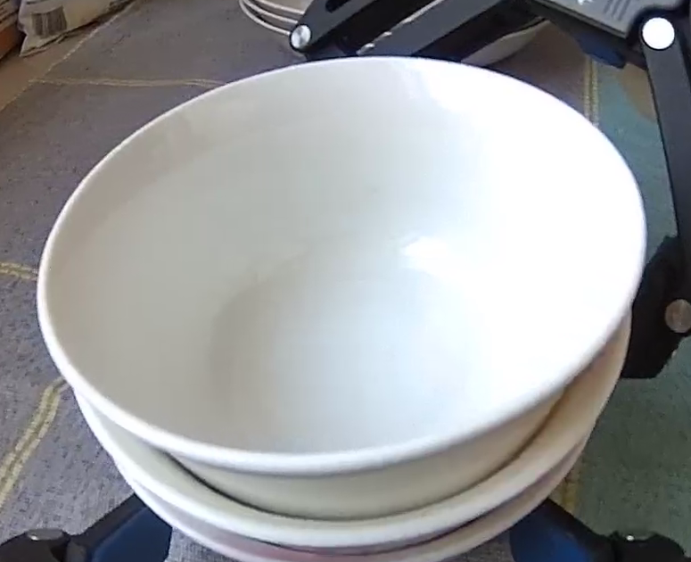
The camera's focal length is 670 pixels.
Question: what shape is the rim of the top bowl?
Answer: The rim is round, appearing as an oval from this angle.

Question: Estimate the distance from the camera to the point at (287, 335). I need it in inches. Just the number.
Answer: 5.6

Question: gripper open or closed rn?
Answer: The gripper looks open, with its dark fingertips spread apart at the bottom corners.

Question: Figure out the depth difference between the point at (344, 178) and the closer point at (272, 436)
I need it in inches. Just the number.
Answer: 0.9

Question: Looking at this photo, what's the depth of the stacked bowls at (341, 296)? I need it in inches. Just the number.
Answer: 5.9

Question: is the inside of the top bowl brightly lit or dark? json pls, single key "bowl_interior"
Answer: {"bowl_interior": "brightly lit"}

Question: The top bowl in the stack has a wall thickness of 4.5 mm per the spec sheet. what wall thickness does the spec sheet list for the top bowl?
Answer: The spec sheet lists a wall thickness of 4.5 mm for the top bowl.

